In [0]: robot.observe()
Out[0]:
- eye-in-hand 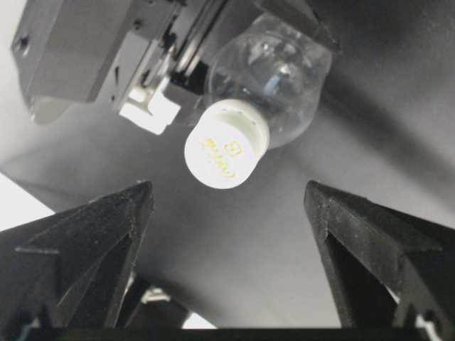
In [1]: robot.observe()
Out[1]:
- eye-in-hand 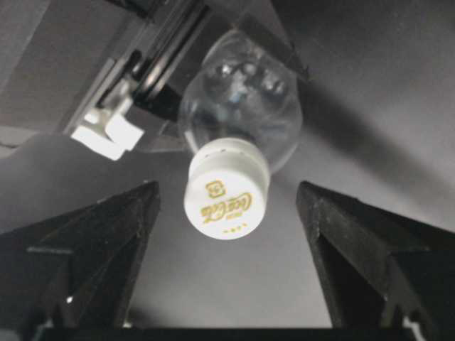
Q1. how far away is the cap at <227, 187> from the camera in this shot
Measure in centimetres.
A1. 16.5

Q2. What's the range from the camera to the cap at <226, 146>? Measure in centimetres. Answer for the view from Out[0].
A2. 19.4

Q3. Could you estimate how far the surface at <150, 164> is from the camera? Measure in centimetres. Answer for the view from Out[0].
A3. 43.1

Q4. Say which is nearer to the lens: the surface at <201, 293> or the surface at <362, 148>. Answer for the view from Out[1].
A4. surface at <362, 148>

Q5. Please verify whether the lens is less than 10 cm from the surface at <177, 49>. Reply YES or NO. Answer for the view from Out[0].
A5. NO.

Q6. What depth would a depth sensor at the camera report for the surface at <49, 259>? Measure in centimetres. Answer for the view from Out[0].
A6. 8.4

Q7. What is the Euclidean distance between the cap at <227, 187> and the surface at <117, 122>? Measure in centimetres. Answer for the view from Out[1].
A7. 11.6

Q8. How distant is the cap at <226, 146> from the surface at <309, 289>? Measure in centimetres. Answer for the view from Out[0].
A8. 29.7

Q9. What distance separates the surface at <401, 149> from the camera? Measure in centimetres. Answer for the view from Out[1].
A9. 34.5

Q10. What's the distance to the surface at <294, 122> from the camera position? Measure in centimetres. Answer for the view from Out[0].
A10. 25.2

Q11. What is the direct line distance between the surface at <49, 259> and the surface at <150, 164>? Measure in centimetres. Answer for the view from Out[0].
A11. 35.0

